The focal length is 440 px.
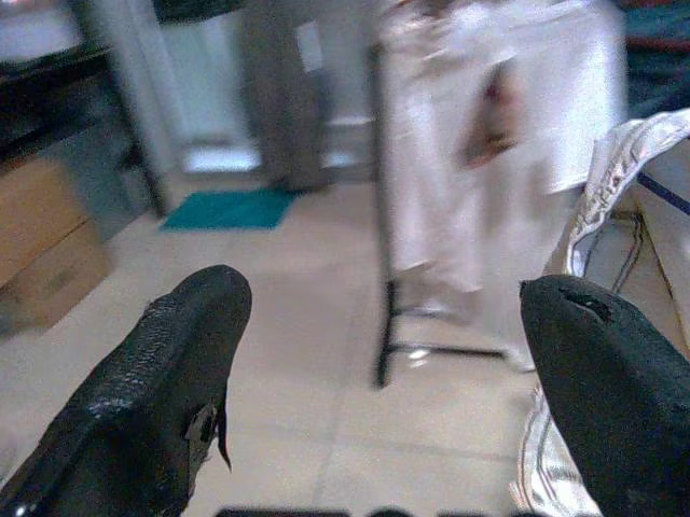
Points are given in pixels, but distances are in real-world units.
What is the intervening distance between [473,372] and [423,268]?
0.27 metres

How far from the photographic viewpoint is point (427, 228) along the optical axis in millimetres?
880

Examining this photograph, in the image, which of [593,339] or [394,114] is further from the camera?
[394,114]

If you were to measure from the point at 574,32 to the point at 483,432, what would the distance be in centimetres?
71.9

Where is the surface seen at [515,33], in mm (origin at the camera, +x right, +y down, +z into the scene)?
(254, -342, 668)

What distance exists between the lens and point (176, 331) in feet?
0.23

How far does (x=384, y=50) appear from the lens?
0.78m

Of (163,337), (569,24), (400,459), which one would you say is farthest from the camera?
(400,459)

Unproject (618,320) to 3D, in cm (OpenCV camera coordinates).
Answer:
(4.4, 1.0, 7.2)

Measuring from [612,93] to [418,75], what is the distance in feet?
0.95

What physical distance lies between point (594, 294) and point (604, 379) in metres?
0.02

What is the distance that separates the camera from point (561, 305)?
0.280ft

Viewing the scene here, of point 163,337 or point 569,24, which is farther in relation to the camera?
point 569,24

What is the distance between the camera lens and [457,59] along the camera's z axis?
2.202 feet

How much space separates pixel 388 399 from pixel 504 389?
251mm

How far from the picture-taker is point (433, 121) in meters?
0.75

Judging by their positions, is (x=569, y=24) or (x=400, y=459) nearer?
(x=569, y=24)

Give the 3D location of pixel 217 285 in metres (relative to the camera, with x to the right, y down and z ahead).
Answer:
(-0.026, 0.005, 0.086)

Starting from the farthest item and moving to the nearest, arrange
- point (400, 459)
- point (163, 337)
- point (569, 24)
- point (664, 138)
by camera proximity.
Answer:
point (400, 459), point (569, 24), point (664, 138), point (163, 337)

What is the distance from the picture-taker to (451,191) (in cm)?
79.6

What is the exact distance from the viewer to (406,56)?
0.74 meters

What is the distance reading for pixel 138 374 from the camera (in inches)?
2.42

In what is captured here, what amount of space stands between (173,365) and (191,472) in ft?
0.07
